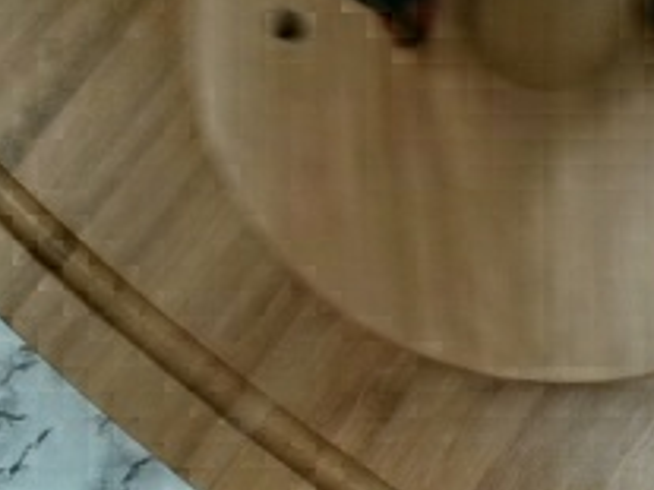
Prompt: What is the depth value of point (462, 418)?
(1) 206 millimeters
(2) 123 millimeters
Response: (1) 206 millimeters

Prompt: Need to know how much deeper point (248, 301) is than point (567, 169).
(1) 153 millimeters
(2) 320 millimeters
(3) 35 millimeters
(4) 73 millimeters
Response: (3) 35 millimeters

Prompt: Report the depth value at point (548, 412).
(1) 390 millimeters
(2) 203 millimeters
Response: (2) 203 millimeters

